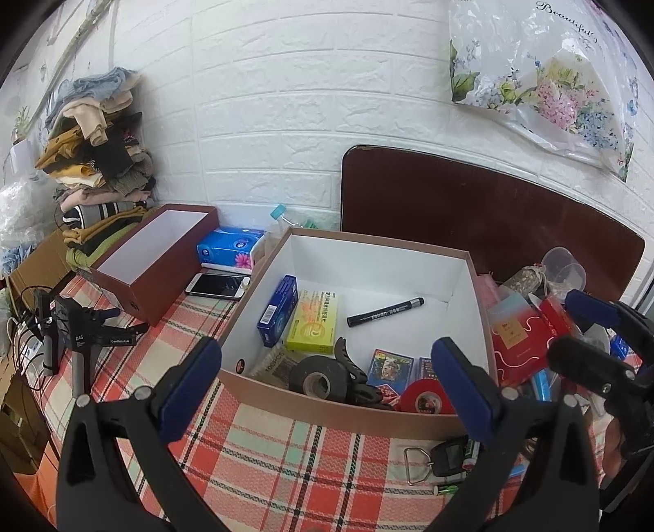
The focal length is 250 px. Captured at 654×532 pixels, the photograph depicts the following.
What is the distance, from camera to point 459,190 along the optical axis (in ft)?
1.216

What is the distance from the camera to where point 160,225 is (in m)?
0.513

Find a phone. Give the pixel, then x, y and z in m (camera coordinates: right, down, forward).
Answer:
(218, 285), at (-0.218, 0.037, 0.463)

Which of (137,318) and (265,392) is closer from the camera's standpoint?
(265,392)

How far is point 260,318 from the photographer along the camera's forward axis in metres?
0.340

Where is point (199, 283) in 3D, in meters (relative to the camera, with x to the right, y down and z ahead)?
(-0.265, 0.034, 0.466)

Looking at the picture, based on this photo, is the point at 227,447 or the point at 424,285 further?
the point at 424,285

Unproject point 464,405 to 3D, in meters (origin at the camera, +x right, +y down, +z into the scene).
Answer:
(0.050, 0.050, 0.071)

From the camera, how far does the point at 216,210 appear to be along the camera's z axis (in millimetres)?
524

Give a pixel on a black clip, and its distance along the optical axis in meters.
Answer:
(354, 377), 0.274 meters

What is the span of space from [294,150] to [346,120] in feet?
0.356

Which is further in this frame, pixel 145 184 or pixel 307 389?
pixel 145 184

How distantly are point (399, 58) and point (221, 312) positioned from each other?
52.6cm

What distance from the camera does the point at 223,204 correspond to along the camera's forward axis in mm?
520

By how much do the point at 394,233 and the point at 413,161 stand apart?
5.56 inches

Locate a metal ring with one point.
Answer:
[409,468]

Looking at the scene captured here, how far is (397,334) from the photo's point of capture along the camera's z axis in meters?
0.377

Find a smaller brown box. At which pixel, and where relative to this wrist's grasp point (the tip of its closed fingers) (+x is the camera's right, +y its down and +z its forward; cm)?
(155, 262), offset (-30.2, -4.2, 23.4)

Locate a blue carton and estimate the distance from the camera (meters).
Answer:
[279, 311], 0.355 meters

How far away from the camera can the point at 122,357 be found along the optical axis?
0.314 meters

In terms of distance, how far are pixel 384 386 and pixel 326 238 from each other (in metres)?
0.240

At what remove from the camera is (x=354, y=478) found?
21.3 cm

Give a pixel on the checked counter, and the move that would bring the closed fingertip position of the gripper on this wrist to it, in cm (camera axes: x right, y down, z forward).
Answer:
[262,458], offset (-8.0, 19.7, 9.9)
